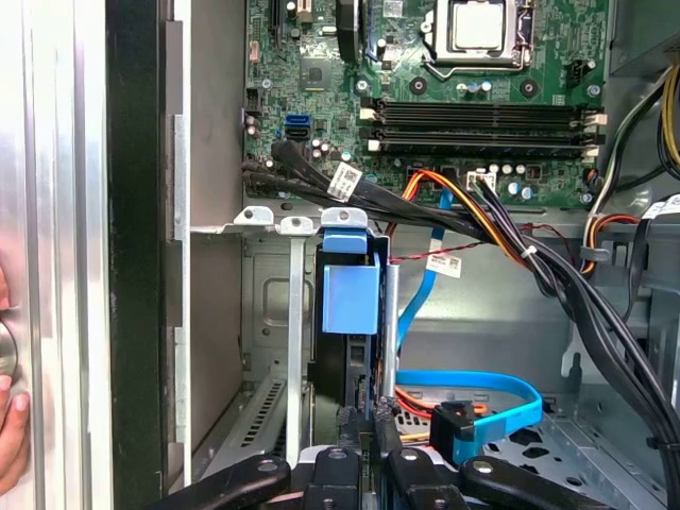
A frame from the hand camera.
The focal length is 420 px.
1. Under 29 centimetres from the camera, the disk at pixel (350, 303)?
yes
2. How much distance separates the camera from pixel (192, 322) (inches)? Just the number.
8.6
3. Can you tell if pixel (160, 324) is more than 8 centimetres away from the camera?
yes
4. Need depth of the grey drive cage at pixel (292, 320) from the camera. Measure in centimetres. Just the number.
16.6
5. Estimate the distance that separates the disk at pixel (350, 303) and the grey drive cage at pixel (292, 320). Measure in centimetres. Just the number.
2.4
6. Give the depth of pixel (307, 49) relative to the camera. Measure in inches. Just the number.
11.4
